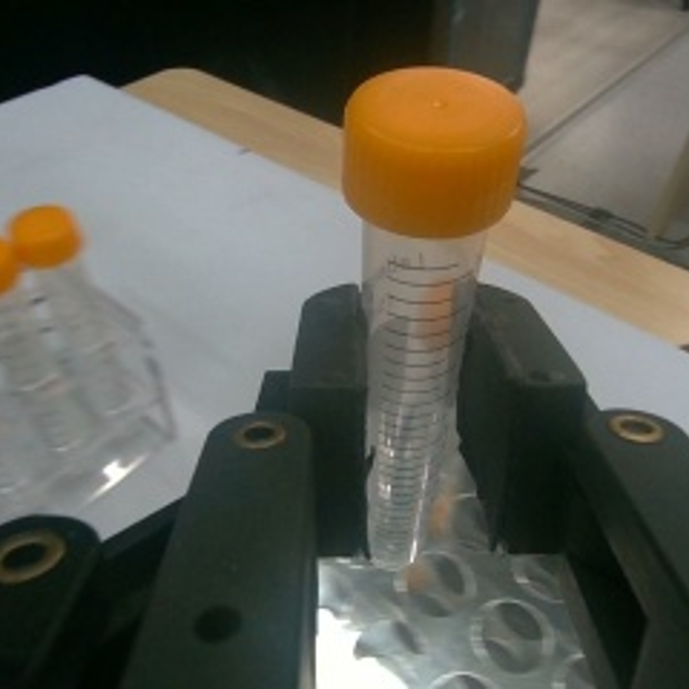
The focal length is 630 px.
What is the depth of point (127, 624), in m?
0.063
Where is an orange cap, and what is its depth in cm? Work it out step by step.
Pixel: (432, 142)
Endpoints: (347, 148), (522, 156)
Size in pixels = √((522 - 347)² + (156 - 148)²) = 175 px
Physical size ≈ 1.8 cm
Distance = focal length × physical size / size in pixels = 630 × 1.8 / 175 = 6.5 cm
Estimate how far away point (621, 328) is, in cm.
35.3
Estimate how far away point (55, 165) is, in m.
0.446
